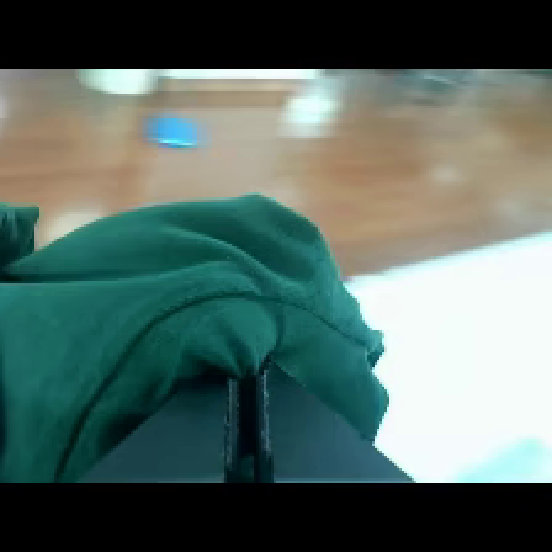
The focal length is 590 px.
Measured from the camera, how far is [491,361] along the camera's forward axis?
1002 mm

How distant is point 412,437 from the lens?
85.6cm

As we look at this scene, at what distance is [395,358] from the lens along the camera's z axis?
3.104 feet

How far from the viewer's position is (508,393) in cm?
97.1

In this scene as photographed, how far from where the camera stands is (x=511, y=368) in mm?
1006

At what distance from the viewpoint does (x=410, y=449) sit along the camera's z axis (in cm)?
84.1

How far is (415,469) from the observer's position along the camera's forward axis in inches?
32.32

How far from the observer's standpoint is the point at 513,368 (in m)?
1.007
